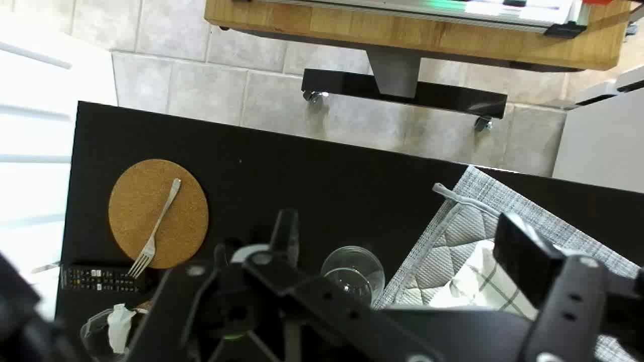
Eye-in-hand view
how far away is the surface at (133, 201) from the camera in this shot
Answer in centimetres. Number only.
63.1
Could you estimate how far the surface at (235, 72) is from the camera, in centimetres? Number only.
143.4
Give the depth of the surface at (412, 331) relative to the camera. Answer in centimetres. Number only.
8.5
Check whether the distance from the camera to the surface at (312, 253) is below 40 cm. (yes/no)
no
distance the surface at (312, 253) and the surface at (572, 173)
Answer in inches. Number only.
36.0
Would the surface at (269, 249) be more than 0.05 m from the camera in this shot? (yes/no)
yes
